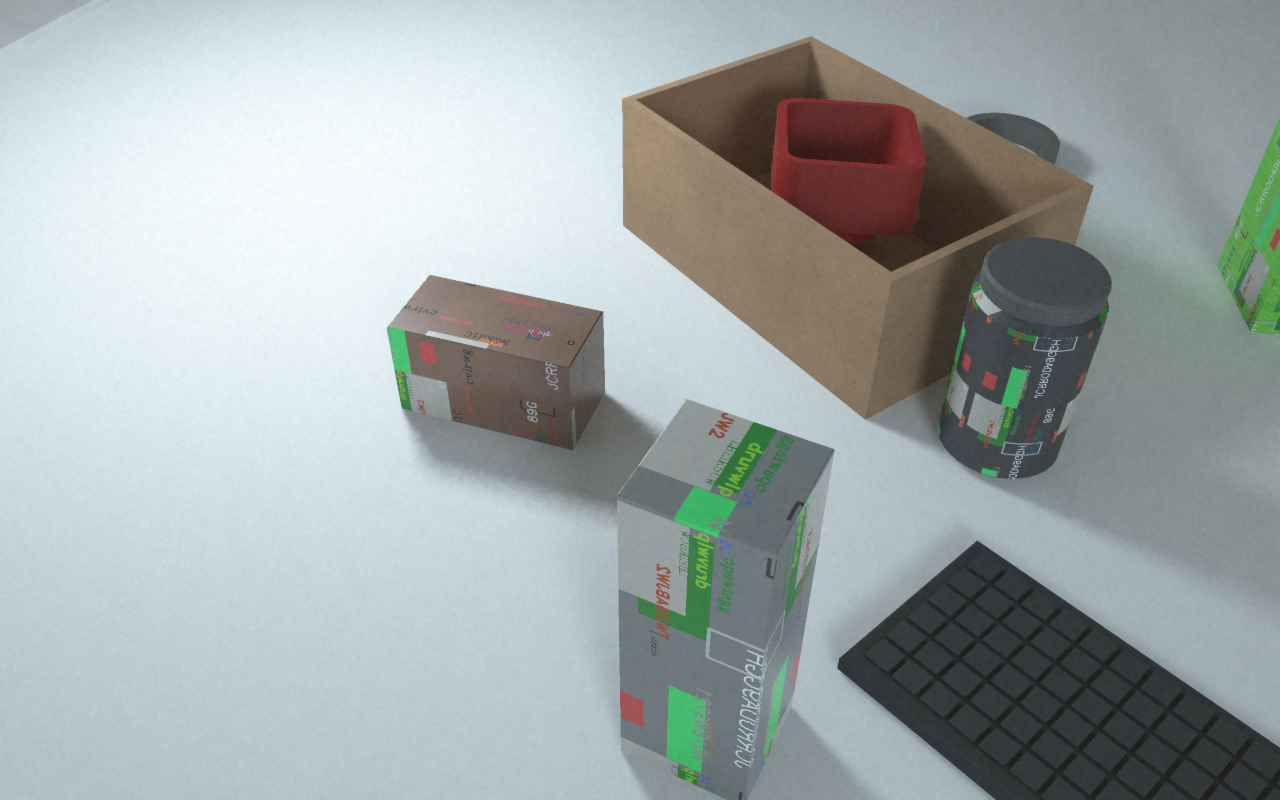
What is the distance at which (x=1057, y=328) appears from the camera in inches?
26.17

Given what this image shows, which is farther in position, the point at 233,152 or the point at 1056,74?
the point at 1056,74

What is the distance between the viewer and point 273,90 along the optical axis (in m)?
1.16

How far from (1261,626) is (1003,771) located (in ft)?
0.68

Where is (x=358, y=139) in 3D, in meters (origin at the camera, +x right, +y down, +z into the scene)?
(-0.271, -0.251, 1.086)

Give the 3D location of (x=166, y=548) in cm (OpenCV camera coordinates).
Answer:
(-29.7, 9.3, 70.6)

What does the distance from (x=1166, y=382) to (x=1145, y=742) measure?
0.33m

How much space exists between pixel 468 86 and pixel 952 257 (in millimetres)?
618

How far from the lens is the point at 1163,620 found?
0.67m

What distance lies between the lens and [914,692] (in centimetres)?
61.0

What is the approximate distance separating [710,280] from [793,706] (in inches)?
14.91

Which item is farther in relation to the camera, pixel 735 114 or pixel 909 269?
pixel 735 114

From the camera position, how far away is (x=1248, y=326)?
872 mm

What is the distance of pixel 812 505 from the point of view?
48.2 cm

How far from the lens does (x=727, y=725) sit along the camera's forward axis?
0.54 metres

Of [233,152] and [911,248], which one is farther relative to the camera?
[233,152]

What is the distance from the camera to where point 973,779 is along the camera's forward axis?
23.12 inches
